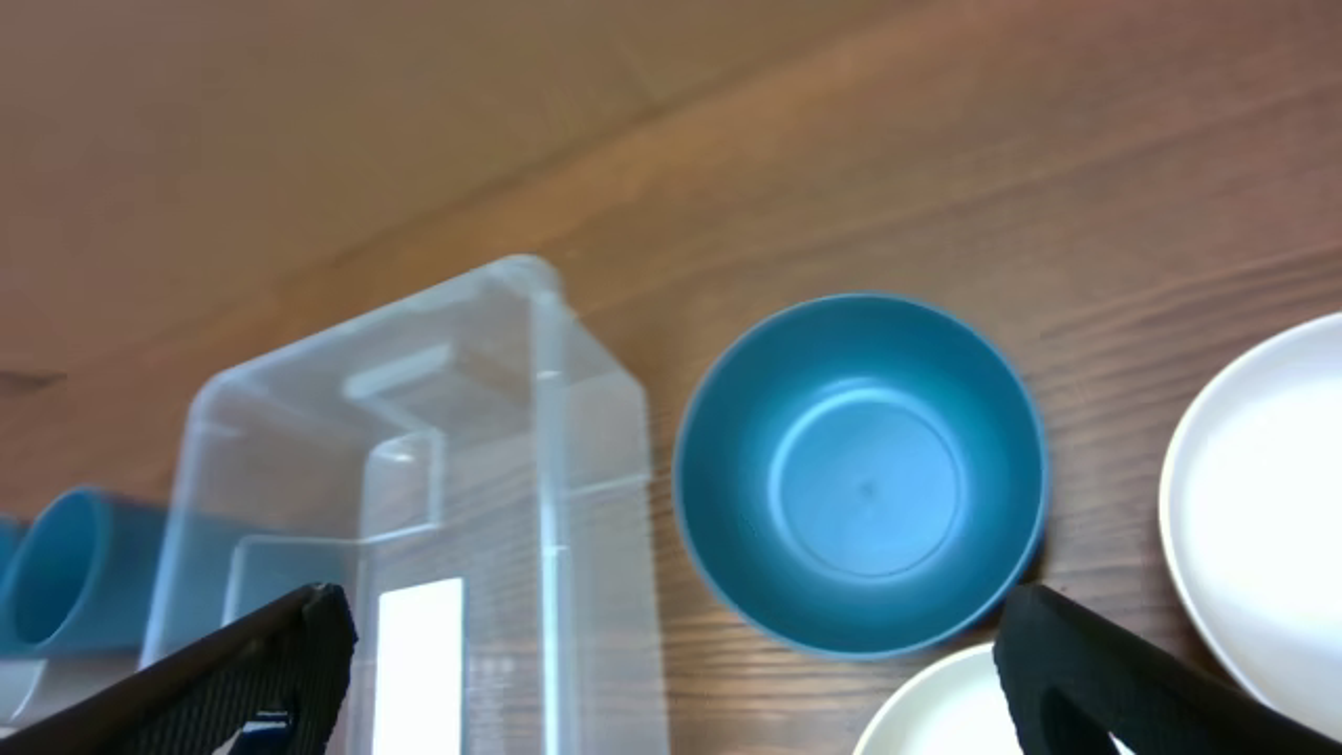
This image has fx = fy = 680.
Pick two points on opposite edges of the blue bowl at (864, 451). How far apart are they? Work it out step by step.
Physical size ~ 16.6 cm
Edge pixels: (676, 476), (1047, 476)
Size in the image = 1047 - 676 = 371 px
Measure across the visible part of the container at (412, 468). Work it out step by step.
Physical size ~ 28.9 cm
Edge pixels: (171, 514), (647, 504)
Size in the image = sqrt((647 - 171)**2 + (514 - 504)**2) = 476 px
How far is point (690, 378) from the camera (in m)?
0.44
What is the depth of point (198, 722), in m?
0.07
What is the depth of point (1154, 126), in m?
0.36
